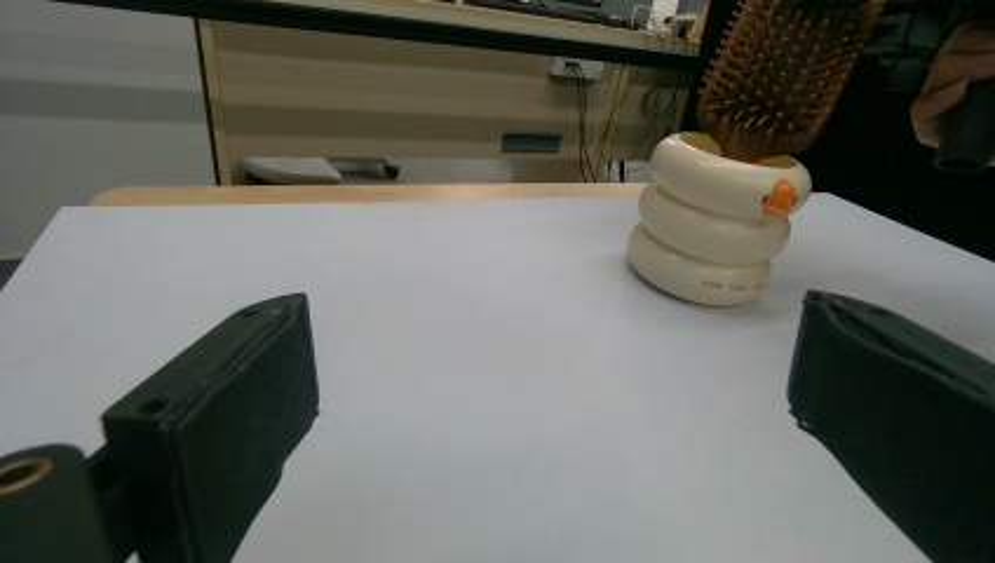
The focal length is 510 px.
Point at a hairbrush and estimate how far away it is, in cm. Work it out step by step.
Position in the image: (777, 71)
Edges: (724, 38), (839, 96)
Span in pixels = √((839 - 724)² + (96 - 38)²) = 129 px
True span ≈ 8.1 cm
Depth = focal length · true span / span in pixels = 510 · 8.1 / 129 = 32.0 cm
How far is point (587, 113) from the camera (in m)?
1.638
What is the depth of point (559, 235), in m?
0.420
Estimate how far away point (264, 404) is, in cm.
7.2
